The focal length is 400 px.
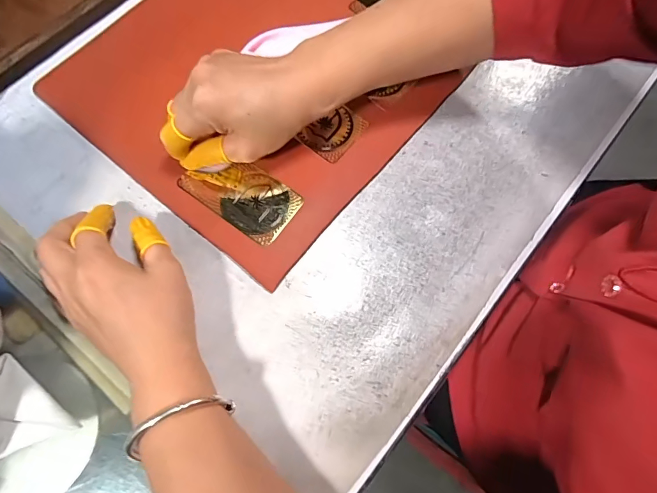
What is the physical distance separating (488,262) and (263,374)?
181mm

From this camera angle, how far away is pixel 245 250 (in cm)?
28.7

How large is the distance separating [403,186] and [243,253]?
13.4 cm

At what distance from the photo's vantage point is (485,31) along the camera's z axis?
0.872 feet

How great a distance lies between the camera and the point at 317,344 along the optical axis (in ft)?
0.908

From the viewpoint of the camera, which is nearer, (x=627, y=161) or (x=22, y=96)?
(x=22, y=96)

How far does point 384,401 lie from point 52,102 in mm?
345

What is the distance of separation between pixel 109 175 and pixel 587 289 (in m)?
0.330

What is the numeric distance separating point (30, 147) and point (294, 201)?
215mm

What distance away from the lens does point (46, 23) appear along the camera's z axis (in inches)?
12.25

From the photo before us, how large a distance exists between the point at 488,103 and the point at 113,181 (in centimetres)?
31.4

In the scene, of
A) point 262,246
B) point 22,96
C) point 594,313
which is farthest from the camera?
point 22,96

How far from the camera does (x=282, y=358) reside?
272mm

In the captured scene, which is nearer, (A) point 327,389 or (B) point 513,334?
(A) point 327,389

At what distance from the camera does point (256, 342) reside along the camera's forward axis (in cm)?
27.3

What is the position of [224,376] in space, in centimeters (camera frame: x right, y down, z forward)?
(-6.9, 8.5, 26.2)

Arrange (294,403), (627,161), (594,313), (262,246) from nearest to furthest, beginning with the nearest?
(594,313) → (294,403) → (262,246) → (627,161)

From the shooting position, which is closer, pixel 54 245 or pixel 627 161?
pixel 54 245

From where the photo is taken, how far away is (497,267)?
1.003 ft

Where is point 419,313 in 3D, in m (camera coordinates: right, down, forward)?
(0.063, 0.047, 0.289)

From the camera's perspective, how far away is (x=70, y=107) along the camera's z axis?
0.317 meters

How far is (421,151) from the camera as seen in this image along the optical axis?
1.092 feet

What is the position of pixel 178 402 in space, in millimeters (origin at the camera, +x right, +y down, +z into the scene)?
(-81, 84, 213)
